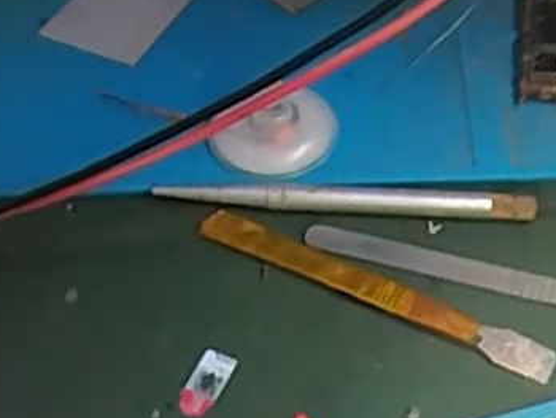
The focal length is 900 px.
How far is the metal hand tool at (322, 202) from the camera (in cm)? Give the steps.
Edge pixels: (152, 194), (538, 206)
True size parallel to the image plane ≈ 13.0 cm
Size in the image = √((538 − 152)² + (206 − 194)²) = 386 px
Depth = focal length × true size ÷ size in the image = 900 × 13.0 ÷ 386 = 30.3 cm
